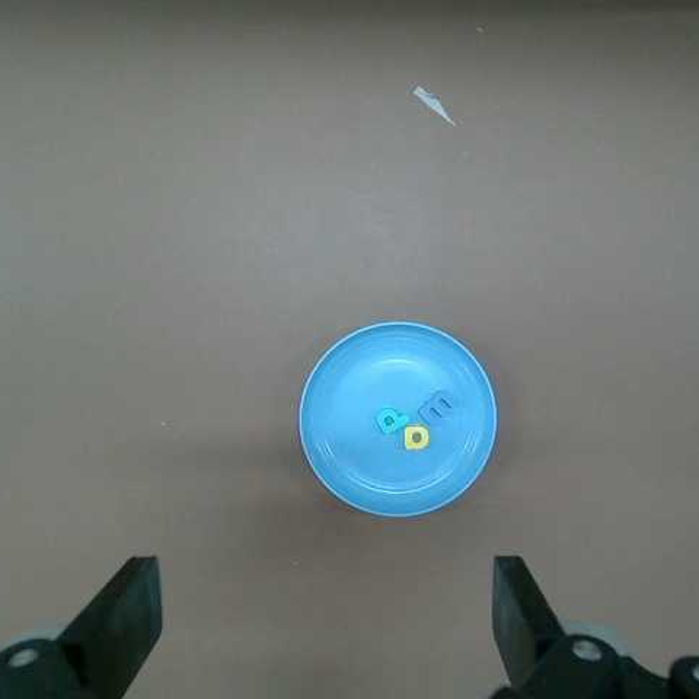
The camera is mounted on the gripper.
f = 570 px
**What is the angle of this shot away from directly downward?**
3°

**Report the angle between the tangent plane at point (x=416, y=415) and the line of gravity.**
86°

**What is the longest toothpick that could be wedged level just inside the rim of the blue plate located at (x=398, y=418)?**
0.184 m

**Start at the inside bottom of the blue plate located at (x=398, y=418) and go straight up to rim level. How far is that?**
0.017 m

